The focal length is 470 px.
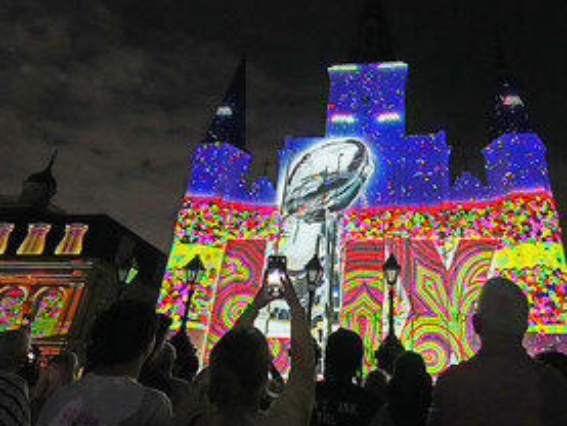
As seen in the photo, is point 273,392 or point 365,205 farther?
point 365,205

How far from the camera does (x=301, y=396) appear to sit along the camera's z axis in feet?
8.33

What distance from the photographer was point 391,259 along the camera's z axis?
36.7 ft

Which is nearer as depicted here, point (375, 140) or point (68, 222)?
point (375, 140)

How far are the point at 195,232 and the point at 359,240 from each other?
7.33 meters

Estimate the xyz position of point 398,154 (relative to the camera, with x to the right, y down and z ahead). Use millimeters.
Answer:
(5566, -2749, 21538)

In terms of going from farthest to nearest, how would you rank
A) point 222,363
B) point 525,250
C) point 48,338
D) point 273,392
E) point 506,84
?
point 48,338, point 506,84, point 525,250, point 273,392, point 222,363

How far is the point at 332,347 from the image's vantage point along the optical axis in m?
3.37

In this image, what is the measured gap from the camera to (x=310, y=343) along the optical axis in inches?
112

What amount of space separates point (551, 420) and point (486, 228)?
1785 centimetres

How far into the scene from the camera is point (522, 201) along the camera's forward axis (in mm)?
18011

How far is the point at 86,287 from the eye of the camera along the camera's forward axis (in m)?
29.3

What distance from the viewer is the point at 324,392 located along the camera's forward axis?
3.37m

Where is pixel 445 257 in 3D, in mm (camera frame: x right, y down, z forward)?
(6881, 1896, 19008)

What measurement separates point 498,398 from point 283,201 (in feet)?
64.7

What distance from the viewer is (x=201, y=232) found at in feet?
72.3

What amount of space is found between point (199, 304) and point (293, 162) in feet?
24.1

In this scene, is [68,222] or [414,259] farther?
[68,222]

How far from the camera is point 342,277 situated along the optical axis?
19.3 meters

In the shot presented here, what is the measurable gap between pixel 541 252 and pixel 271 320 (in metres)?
11.1

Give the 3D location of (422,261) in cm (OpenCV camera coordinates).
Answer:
(578, 200, 1866)

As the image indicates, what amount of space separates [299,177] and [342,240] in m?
3.74

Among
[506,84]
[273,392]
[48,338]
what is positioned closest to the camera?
[273,392]
